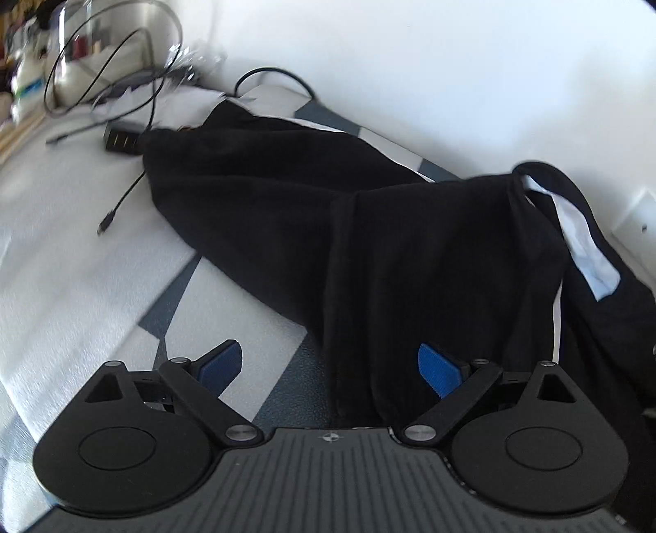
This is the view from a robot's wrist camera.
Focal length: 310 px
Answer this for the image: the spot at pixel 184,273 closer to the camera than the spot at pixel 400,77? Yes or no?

Yes

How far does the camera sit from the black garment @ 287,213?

0.226 m

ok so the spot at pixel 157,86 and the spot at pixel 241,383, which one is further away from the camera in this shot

The spot at pixel 157,86

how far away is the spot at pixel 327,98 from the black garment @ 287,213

0.257 m

